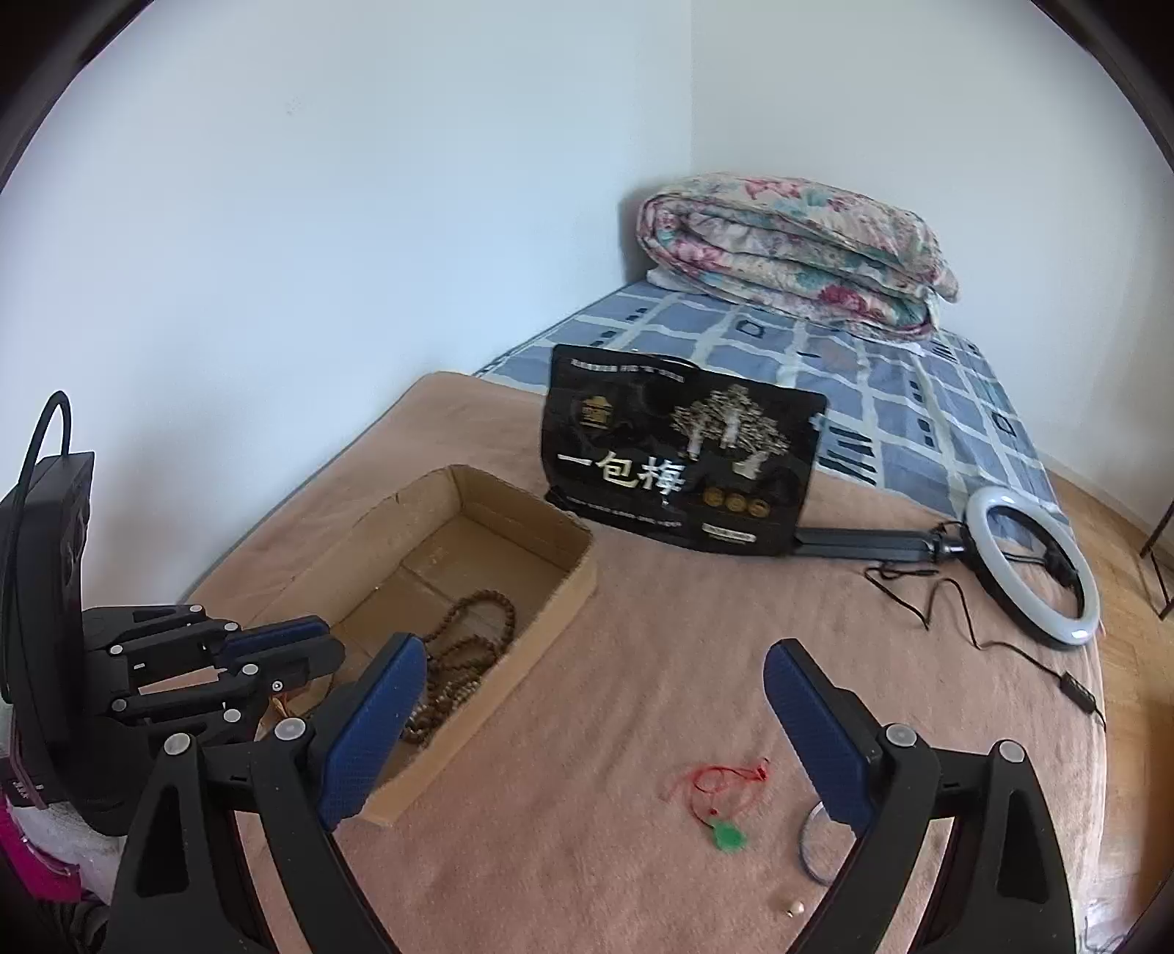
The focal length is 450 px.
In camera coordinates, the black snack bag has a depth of 37.5 centimetres.
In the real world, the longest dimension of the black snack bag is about 23.0 centimetres.
